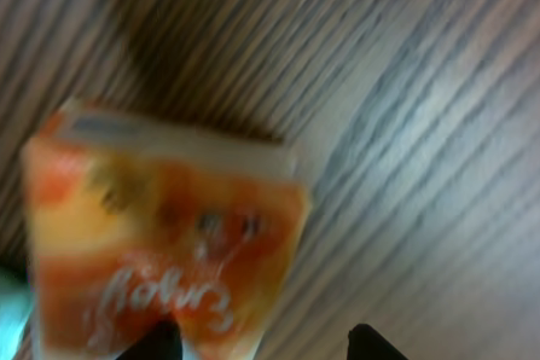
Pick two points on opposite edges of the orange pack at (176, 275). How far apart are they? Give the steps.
True span ≈ 5.1 cm
Endpoints: (28, 244), (278, 297)
Span in the image = √((278 − 28)² + (297 − 244)²) = 256 px
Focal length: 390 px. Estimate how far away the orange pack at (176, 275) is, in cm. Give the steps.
Distance from the camera = focal length × true span / span in the image = 390 × 5.1 / 256 = 7.8 cm
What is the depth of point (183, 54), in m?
0.083
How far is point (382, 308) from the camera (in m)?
0.132
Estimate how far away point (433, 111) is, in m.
0.097
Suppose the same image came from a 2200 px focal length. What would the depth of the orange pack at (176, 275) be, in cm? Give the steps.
Distance from the camera = focal length × true span / span in the image = 2200 × 5.1 / 256 = 43.8 cm
